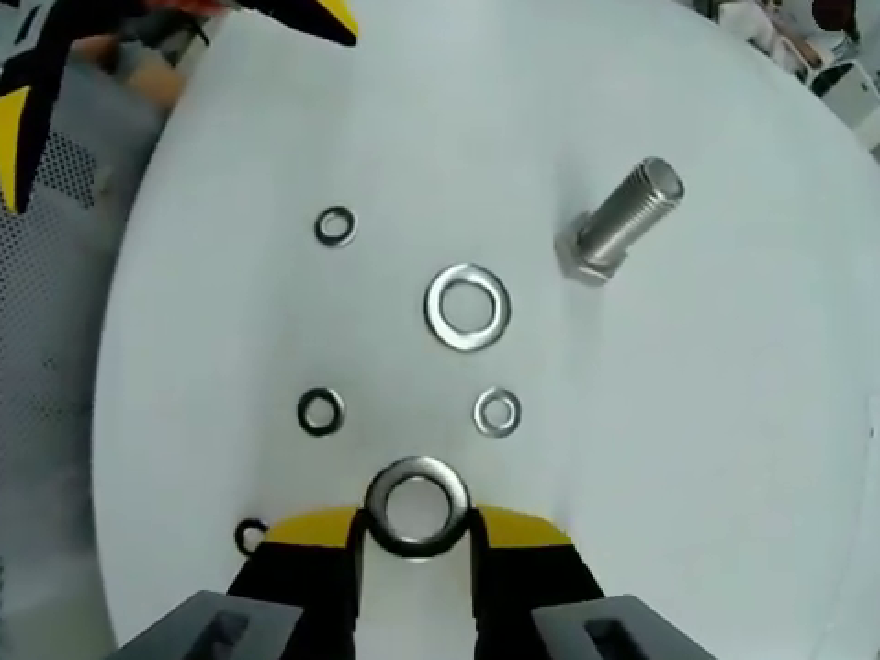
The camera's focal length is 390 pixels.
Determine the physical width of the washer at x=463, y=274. Roughly 3.6 cm.
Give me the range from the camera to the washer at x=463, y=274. Estimated at 16.1 cm.
